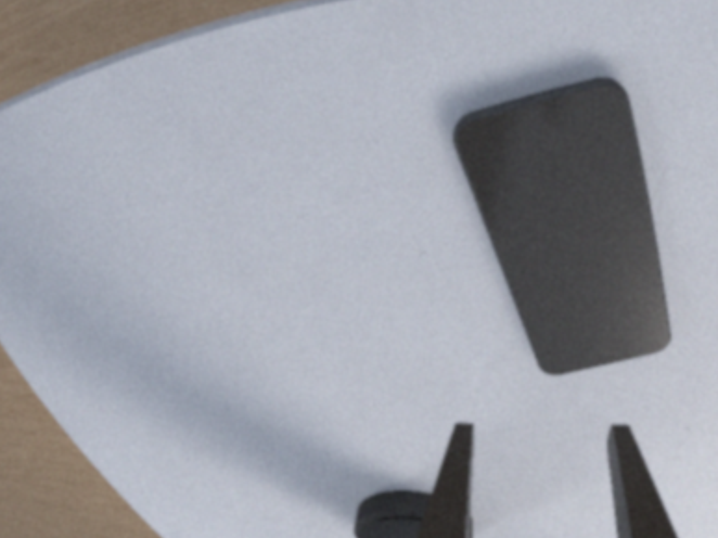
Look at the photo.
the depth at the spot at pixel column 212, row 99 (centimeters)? 22.7
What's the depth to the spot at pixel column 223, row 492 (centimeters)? 41.9
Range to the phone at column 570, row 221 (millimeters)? 214
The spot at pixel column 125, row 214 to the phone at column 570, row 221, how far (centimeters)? 21.7
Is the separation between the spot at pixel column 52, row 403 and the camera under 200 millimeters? No
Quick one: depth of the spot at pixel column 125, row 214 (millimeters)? 273
